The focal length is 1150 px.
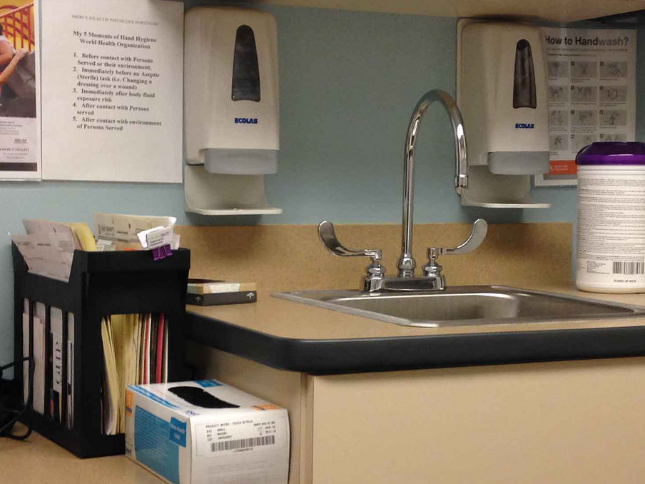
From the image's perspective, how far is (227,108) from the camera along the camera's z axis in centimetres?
189

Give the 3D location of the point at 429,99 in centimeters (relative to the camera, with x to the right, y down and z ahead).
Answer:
(18, -24, 197)

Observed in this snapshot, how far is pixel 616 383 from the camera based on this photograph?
154cm

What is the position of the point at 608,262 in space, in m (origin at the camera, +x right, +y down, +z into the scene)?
(0.50, 0.04, 1.98)

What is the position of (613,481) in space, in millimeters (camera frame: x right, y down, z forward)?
(393, 323, 1540)

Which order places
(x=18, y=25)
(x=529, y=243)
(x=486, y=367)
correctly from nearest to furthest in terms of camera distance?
(x=486, y=367)
(x=18, y=25)
(x=529, y=243)

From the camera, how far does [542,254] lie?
87.5 inches

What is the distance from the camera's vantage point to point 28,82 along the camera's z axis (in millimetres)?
1826

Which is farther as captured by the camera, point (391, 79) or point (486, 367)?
point (391, 79)

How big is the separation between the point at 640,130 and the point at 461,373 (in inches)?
42.1

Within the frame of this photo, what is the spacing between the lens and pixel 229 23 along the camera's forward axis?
6.23 ft

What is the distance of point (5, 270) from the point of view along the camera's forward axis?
1826 millimetres

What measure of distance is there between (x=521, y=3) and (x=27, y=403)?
3.42 feet

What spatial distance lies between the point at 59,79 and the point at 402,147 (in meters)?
0.63

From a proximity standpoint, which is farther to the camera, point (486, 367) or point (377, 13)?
point (377, 13)

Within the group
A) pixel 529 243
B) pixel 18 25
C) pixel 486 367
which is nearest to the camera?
pixel 486 367

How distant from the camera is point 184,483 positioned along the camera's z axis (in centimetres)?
136

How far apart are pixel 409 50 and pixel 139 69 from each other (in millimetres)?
511

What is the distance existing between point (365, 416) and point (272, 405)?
13cm

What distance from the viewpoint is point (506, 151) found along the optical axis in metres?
2.09

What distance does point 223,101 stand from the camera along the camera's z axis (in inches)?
74.2

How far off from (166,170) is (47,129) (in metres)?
0.21

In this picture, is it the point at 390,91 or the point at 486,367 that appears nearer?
the point at 486,367
